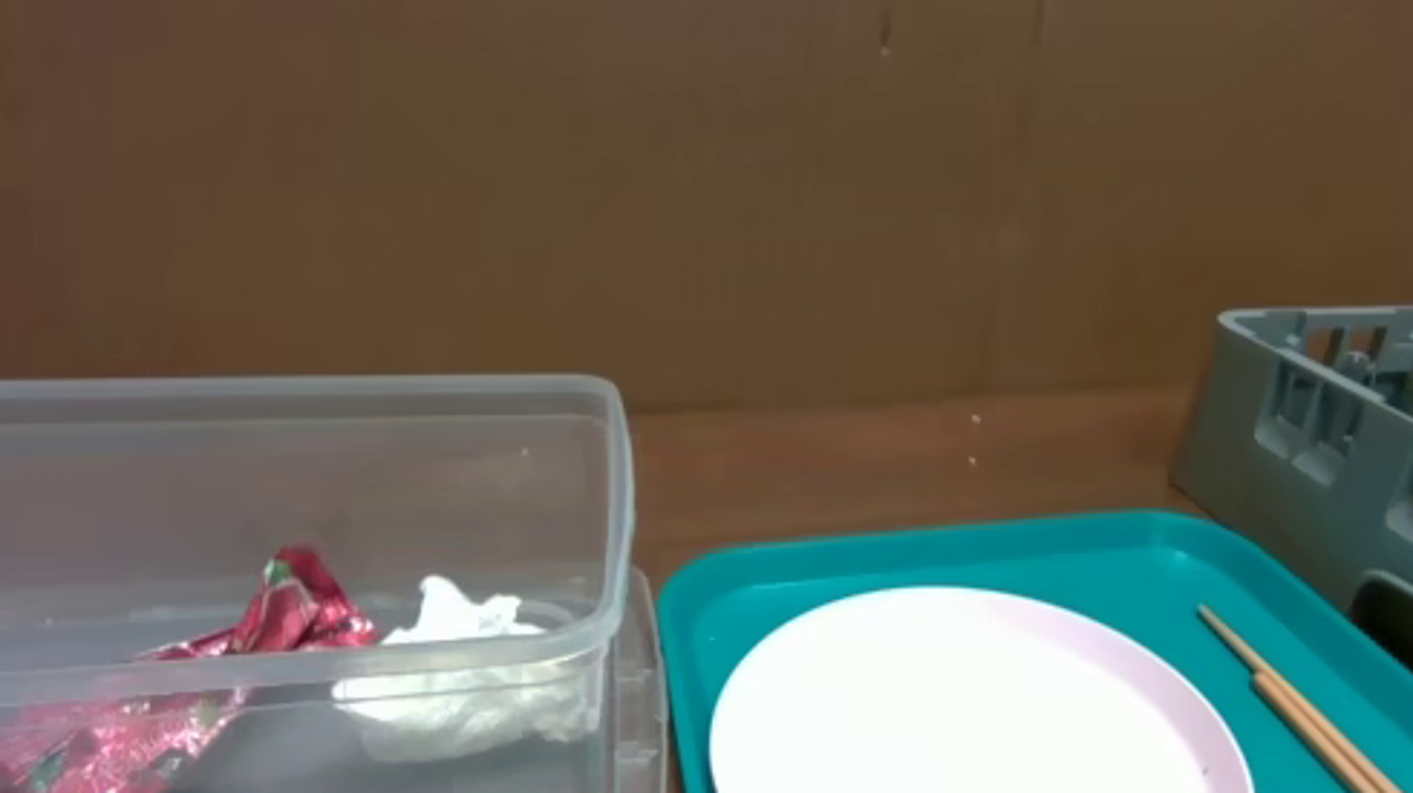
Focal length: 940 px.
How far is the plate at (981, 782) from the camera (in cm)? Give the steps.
Physical span ≈ 18.2 cm
Opposite edges: (716, 788), (1252, 788)
Span in the image = 1252 - 716 = 536 px
Depth = focal length * physical span / span in the image = 940 * 18.2 / 536 = 31.9 cm
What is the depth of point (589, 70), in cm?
51.3
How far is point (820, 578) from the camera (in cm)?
44.8
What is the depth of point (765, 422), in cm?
61.6
